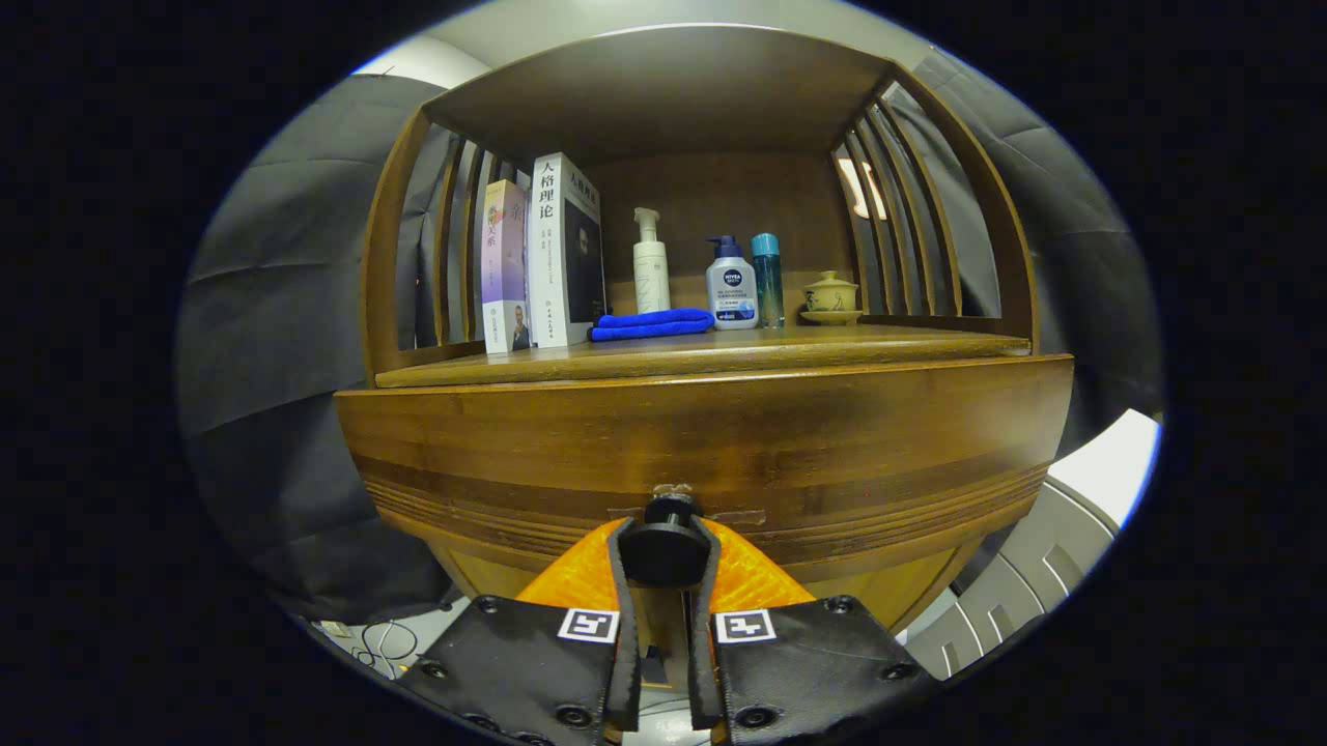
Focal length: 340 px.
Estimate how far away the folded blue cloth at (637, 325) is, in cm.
37.6
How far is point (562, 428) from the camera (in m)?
0.167
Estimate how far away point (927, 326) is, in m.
0.291
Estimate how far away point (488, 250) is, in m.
0.313
